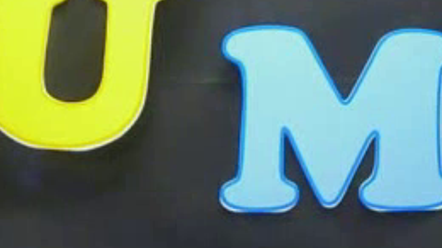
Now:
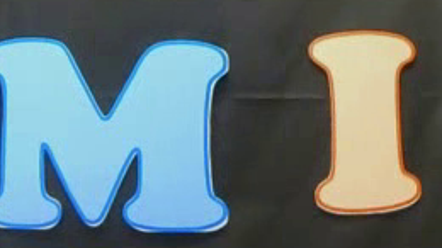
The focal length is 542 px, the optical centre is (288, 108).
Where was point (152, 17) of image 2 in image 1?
[382, 7]
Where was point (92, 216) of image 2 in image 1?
[329, 197]
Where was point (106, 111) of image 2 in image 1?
[345, 96]
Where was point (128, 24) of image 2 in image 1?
[359, 13]
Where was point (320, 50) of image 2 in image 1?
out of view
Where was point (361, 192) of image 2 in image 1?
out of view
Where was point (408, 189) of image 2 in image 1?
out of view
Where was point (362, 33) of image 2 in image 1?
out of view
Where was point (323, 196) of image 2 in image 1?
out of view
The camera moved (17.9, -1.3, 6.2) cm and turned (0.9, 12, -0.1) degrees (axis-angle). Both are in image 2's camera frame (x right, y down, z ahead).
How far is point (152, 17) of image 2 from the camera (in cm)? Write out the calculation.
Match in image 1: (382, 7)
Lens distortion: too large to triangulate
Depth by eye ≈ 76.8 cm
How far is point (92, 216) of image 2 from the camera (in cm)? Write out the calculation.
Match in image 1: (329, 197)
Lens distortion: too large to triangulate
Depth by eye ≈ 71.7 cm
